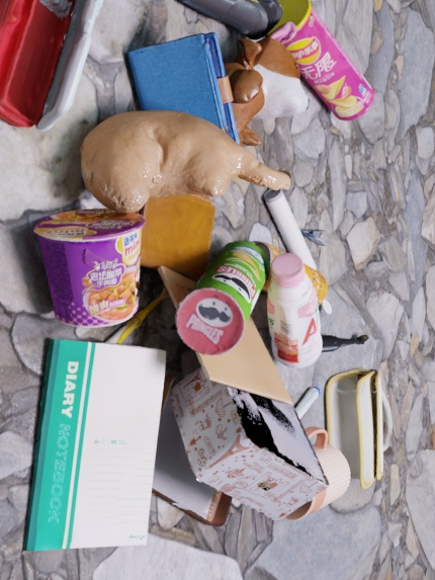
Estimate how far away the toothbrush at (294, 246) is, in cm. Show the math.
Edges: (270, 189), (328, 314)
True span parallel to the image plane ≈ 19.1 cm
Span in the image = sqrt((328 - 270)^2 + (314 - 189)^2) = 138 px
Focal length ≈ 930 px
Distance = focal length * true span / span in the image = 930 * 19.1 / 138 = 128.7 cm
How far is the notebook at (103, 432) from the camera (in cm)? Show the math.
Edges: (107, 343), (84, 549)
True span parallel to the image plane ≈ 21.5 cm
Span in the image = sqrt((107 - 84)^2 + (549 - 343)^2) = 207 px
Distance = focal length * true span / span in the image = 930 * 21.5 / 207 = 96.6 cm
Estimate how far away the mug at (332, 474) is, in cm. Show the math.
Edges: (318, 427), (297, 519)
True span parallel to the image plane ≈ 12.6 cm
Span in the image = sqrt((318 - 297)^2 + (519 - 427)^2) = 94 px
Distance = focal length * true span / span in the image = 930 * 12.6 / 94 = 124.7 cm
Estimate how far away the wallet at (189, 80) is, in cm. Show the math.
Edges: (212, 32), (236, 142)
True span parallel to the image plane ≈ 12.6 cm
Span in the image = sqrt((236 - 212)^2 + (142 - 32)^2) = 113 px
Distance = focal length * true span / span in the image = 930 * 12.6 / 113 = 103.7 cm
